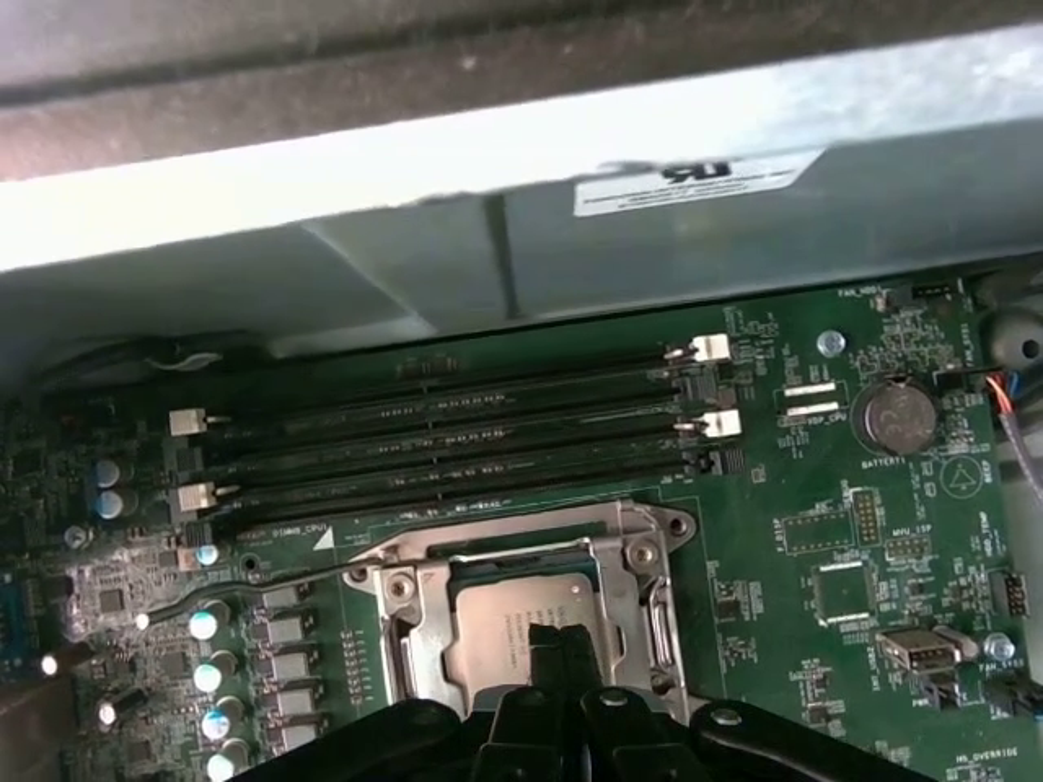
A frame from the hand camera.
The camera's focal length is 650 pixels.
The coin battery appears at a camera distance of 18.2 centimeters.
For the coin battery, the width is 2.3 centimeters.
